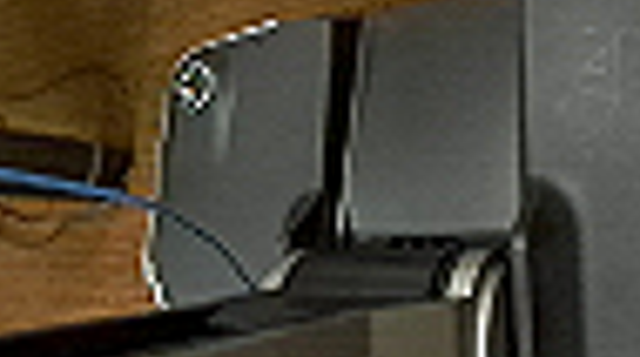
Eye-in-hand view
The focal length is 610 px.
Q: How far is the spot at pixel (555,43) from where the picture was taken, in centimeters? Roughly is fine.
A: 46
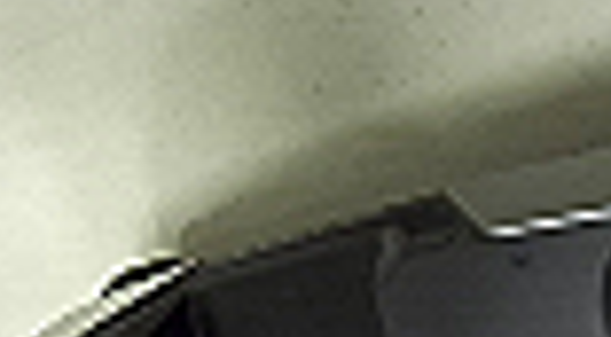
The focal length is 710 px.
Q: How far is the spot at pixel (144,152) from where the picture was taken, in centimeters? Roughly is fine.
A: 85
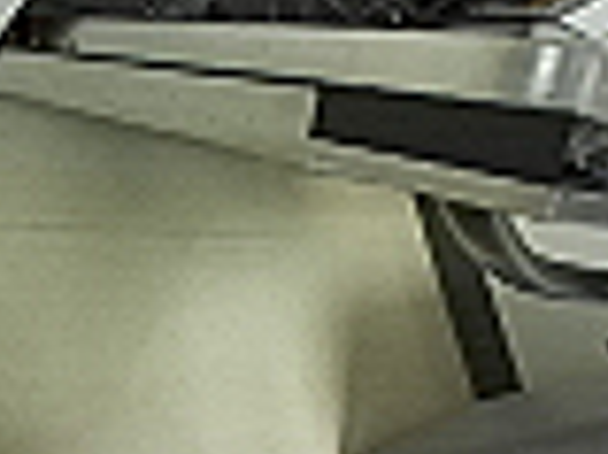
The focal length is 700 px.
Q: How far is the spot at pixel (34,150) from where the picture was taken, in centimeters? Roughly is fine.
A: 92
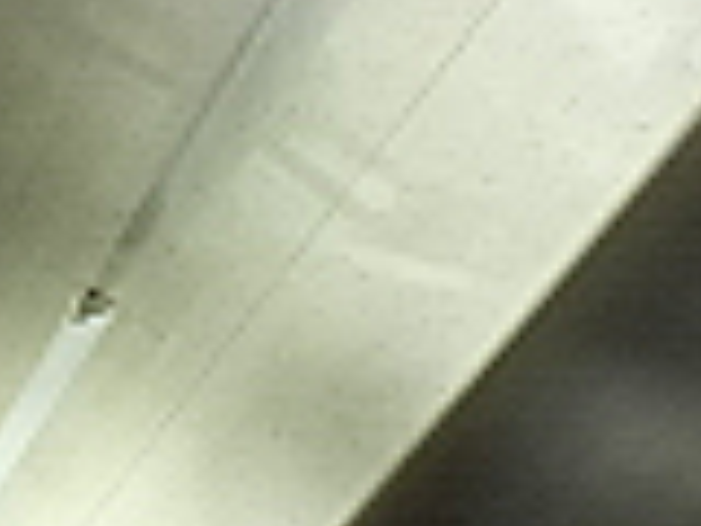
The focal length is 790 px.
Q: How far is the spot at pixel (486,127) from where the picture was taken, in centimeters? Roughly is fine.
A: 78
